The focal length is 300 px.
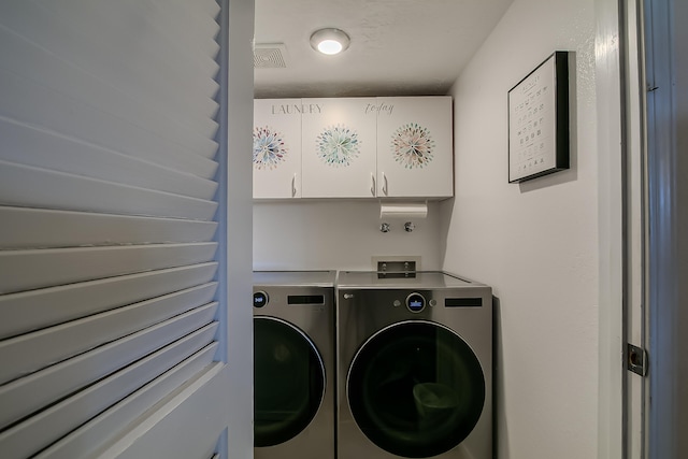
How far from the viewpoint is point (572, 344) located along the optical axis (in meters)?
0.88

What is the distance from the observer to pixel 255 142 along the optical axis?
1.82 m

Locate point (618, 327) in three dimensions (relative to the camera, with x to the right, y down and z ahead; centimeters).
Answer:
(64, 23, 70)

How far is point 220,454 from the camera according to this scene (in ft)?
1.82

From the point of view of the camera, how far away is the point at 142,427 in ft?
1.23

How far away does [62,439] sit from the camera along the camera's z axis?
29 centimetres

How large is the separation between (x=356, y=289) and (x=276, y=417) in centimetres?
74

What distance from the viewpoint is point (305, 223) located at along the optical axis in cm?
215

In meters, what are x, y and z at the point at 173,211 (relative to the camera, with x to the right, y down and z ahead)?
(-0.26, -0.03, 0.45)

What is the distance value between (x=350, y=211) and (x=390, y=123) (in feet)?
2.13

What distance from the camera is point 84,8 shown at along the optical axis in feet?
1.06

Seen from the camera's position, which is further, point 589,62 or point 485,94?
point 485,94

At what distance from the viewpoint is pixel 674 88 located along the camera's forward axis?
0.63 metres

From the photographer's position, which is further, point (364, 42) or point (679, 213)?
point (364, 42)

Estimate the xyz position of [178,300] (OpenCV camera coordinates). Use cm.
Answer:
(-25, 11, 46)

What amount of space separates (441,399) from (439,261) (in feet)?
3.02

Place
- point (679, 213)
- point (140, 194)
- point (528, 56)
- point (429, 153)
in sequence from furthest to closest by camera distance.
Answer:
point (429, 153) → point (528, 56) → point (679, 213) → point (140, 194)

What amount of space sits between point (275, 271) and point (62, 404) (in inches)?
72.3

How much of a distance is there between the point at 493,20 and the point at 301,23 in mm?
826

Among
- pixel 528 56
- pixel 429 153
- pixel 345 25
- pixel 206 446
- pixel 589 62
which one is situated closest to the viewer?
pixel 206 446

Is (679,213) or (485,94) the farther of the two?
(485,94)

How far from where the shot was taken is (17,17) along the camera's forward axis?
27 cm

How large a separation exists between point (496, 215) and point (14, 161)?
1446 mm
